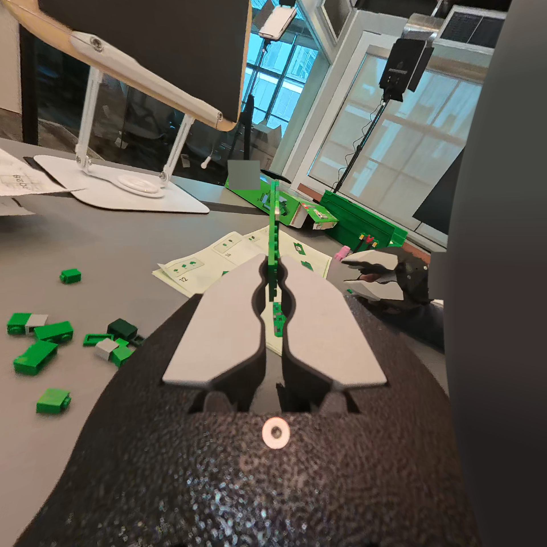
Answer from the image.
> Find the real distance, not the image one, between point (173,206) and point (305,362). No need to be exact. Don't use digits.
Forty-one centimetres.
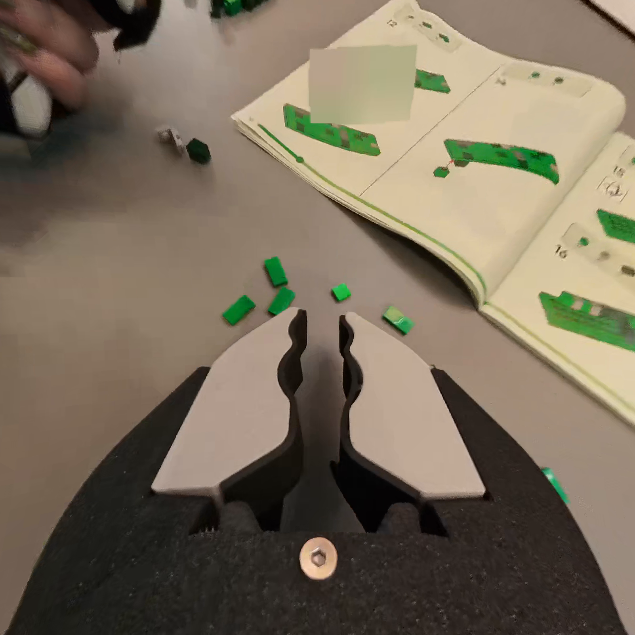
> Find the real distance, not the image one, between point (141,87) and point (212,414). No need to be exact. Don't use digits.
Twenty-four centimetres.
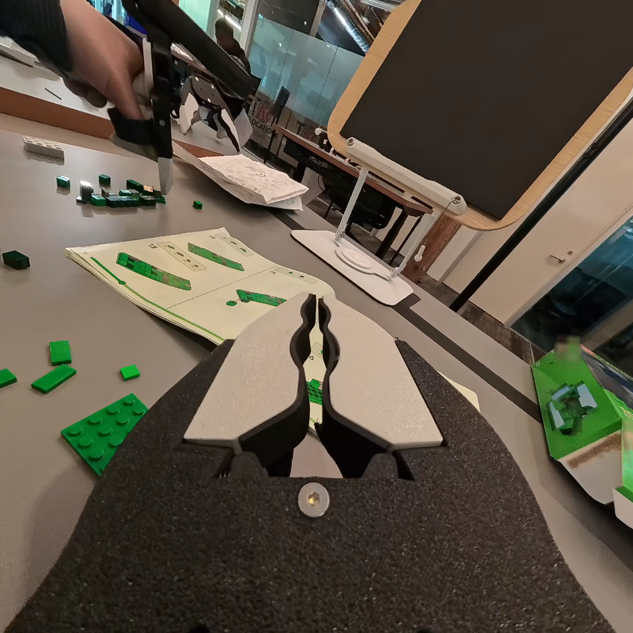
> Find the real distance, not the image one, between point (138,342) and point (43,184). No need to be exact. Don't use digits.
Twenty-four centimetres.
